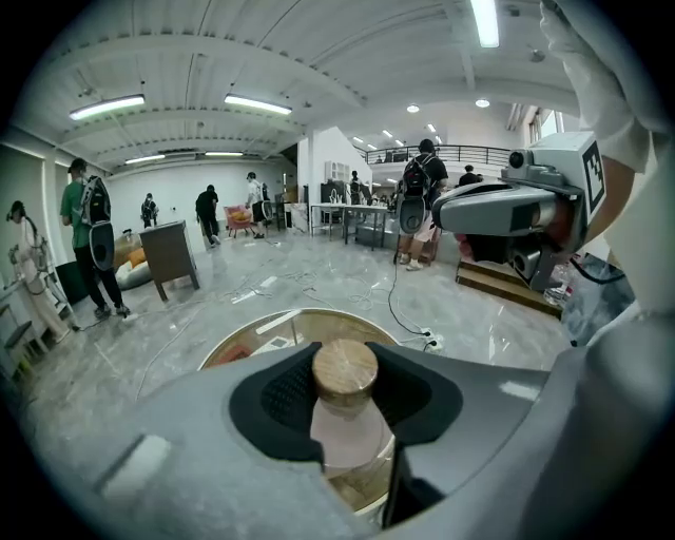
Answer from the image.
Depth-wise, the point at x=334, y=151 or the point at x=448, y=159: which comes first? Use a full sentence. The nearer to the camera, of the point at x=334, y=151 and the point at x=448, y=159, is the point at x=334, y=151.
Give me the direct distance from the point at x=334, y=151 to the point at x=452, y=136. Use a full sentence. The distance separating the point at x=334, y=151 and the point at x=452, y=136 is roughly 5.72 m.
How far apart, point to point, are the point at x=432, y=326 and the point at x=211, y=308? Use a full sentence. Measured point to point, the point at x=432, y=326 and the point at x=211, y=308 are 1.89 m apart.
In three-dimensional space, how far apart are the point at x=448, y=159 and the point at x=324, y=295? Use a full sentence. The direct distance between the point at x=448, y=159 and the point at x=324, y=295 works out to 8.54 m.
